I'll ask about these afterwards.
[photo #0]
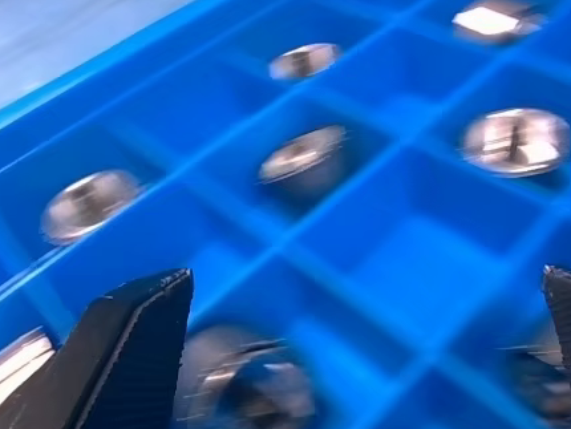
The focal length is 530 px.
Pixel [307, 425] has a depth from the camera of 136 millimeters.
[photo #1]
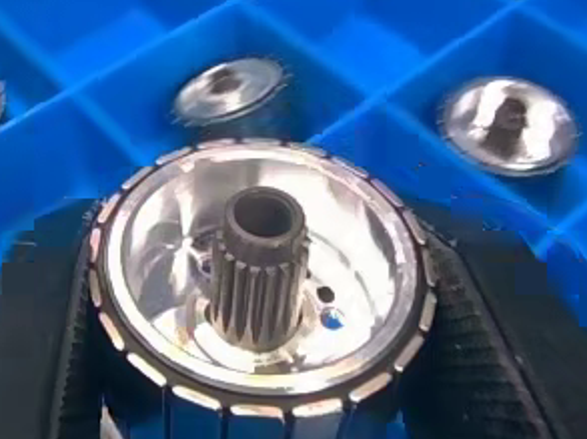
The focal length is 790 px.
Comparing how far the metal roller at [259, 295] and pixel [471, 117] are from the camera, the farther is pixel [471, 117].
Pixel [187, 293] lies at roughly 81 millimeters from the camera.
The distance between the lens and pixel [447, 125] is 208 millimeters.
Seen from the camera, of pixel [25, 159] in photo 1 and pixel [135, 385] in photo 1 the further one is pixel [25, 159] in photo 1.
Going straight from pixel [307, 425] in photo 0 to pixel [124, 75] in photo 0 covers 134 millimeters.
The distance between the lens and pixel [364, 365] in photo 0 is 147 millimeters.
